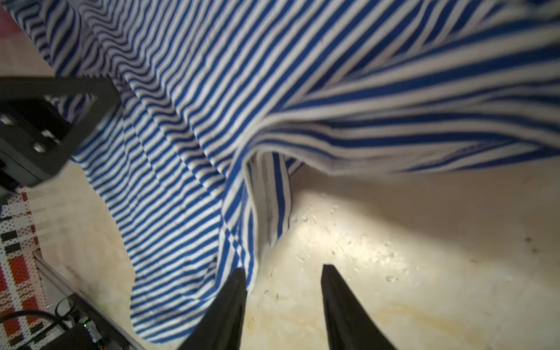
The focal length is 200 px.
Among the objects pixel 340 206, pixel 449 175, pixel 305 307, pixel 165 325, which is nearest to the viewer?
pixel 449 175

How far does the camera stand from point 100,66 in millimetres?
201

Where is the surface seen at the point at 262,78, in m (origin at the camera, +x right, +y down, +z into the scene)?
(-0.014, -0.057, 0.130)

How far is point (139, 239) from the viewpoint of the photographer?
21.6cm

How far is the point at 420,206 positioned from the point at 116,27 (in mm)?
282

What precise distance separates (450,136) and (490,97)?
20 millimetres

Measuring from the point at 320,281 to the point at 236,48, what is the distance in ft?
0.538

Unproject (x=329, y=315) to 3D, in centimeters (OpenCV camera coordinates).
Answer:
(2.0, 5.8, 8.4)

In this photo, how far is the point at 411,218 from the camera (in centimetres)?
10.8

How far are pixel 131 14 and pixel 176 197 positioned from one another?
0.511ft

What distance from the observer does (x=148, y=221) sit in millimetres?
204

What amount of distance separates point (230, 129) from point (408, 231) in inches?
5.15

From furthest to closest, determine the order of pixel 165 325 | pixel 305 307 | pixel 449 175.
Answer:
1. pixel 165 325
2. pixel 305 307
3. pixel 449 175

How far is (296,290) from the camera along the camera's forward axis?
152mm

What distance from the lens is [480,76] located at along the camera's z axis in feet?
0.278

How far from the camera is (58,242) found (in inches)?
15.36

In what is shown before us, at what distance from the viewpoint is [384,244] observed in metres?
0.117

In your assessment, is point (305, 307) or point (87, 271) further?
point (87, 271)

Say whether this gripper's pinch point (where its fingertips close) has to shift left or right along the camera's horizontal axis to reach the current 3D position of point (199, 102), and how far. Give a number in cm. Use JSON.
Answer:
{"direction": "left", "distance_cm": 6.4}

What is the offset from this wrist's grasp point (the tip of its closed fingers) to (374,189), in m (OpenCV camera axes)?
(0.054, -0.040, 0.020)

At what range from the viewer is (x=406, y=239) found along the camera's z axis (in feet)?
0.366

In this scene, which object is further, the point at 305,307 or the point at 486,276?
the point at 305,307

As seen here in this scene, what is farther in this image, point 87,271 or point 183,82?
point 87,271

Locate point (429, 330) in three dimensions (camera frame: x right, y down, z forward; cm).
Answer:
(8.6, 8.8, 11.5)

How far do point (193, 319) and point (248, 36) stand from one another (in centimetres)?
24.3

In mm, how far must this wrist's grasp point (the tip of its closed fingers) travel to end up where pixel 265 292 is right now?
87

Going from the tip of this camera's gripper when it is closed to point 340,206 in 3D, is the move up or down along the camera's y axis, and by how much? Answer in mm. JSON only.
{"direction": "up", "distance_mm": 29}
